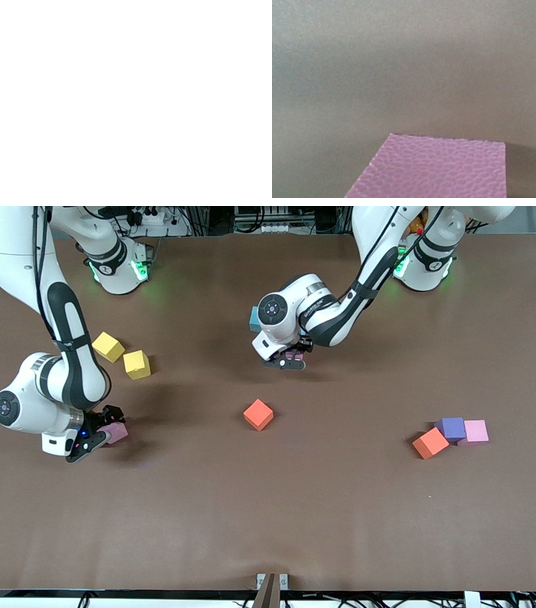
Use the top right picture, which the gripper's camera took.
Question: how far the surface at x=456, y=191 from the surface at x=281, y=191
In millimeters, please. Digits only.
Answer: 131

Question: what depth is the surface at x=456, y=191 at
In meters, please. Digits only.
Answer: 0.117

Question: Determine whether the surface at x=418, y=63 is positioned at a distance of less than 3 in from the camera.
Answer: Nope.

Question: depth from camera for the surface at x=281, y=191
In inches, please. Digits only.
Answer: 8.1

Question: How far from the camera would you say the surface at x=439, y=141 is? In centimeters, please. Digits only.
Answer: 15.7

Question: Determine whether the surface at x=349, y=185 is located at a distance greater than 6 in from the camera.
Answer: Yep.

